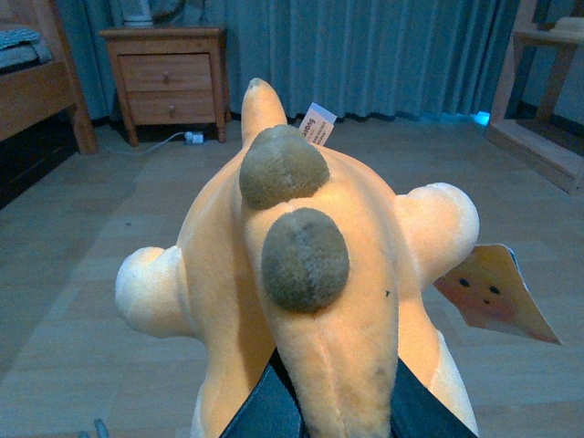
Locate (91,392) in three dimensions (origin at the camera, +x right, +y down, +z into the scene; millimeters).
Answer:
(-377, 319, 675)

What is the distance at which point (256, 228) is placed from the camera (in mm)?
79

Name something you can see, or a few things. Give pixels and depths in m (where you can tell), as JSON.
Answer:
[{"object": "paper tag", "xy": [497, 292]}, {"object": "orange-yellow plush toy", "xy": [310, 275], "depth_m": 0.066}]

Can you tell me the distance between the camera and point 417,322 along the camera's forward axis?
0.14 m

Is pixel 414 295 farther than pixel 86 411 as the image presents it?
No

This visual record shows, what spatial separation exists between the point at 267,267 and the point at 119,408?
73.6 cm

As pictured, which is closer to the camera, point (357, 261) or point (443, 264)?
point (357, 261)

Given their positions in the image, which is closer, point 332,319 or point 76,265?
point 332,319

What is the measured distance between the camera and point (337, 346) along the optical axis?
6.4 cm

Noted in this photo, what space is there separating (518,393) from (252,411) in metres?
0.78

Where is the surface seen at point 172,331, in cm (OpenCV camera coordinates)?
(-5.2, 4.7, 15.7)

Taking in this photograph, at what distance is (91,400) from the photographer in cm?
66.3

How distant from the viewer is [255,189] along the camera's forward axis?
0.254ft

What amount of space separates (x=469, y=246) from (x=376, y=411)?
0.404 ft

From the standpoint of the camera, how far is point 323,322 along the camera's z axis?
6.5 cm

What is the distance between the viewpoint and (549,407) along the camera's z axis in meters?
0.64

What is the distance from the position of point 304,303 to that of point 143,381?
2.480 feet

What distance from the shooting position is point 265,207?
0.257 feet
